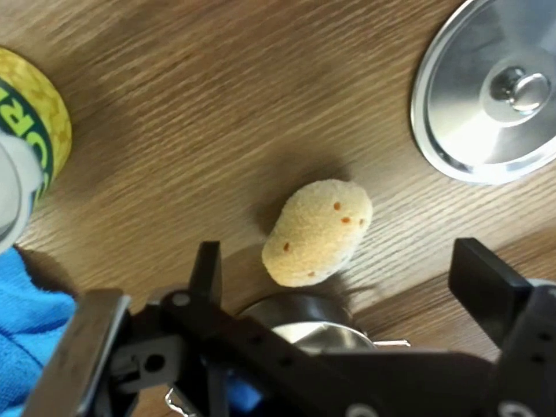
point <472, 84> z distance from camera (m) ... 0.194
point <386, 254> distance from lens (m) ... 0.239
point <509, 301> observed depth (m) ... 0.127
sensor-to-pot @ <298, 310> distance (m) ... 0.223
